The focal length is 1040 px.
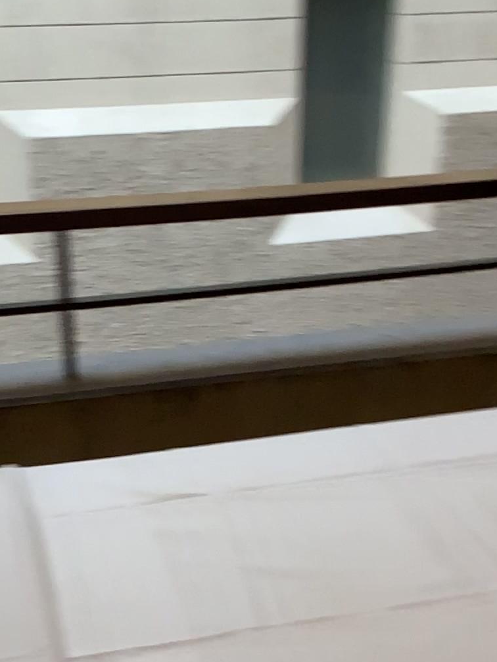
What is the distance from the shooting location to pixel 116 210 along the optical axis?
8.21ft

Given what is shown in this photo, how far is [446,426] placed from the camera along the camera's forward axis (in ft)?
5.81

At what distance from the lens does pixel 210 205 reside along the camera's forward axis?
2562mm

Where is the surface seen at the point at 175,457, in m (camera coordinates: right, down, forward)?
(-0.12, 0.20, 1.68)

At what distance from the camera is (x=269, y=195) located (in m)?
2.63

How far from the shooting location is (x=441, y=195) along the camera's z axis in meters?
2.73

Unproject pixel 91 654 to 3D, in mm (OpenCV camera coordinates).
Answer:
(-185, 381, 1211)

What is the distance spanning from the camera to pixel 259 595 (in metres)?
1.33

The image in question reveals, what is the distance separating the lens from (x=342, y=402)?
2.71 m

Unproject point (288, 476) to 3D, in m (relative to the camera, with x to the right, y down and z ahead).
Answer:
(0.06, 0.23, 1.62)

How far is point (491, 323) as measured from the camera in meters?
2.97

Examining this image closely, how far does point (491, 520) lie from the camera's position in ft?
4.95
